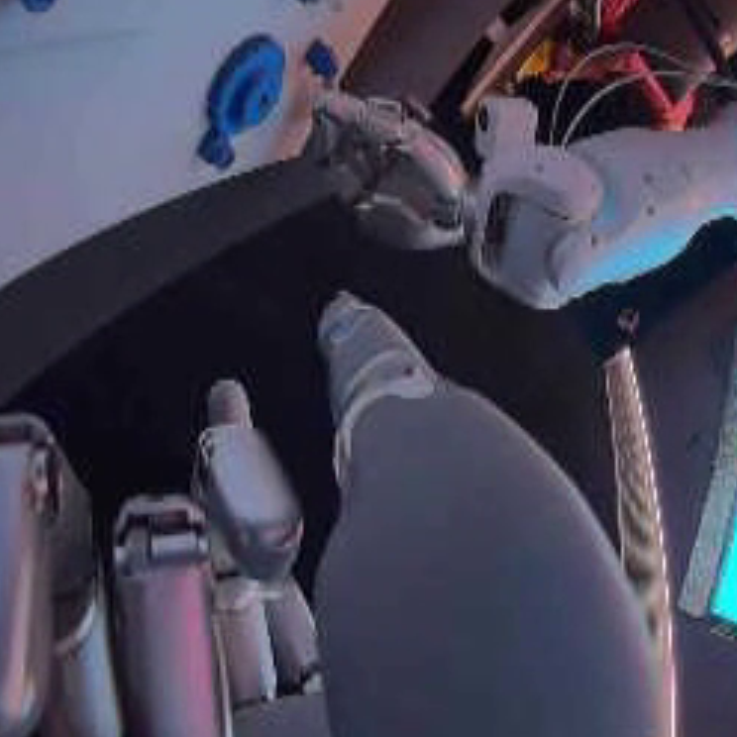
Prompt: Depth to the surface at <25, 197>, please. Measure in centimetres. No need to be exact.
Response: 15

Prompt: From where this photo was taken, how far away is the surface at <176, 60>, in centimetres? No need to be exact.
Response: 18

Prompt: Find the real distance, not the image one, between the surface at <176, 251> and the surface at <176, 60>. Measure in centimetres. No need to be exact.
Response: 18

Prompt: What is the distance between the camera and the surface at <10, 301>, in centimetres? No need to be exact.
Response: 18

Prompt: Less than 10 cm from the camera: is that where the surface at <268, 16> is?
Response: nope

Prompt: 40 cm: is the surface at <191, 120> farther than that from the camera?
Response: nope

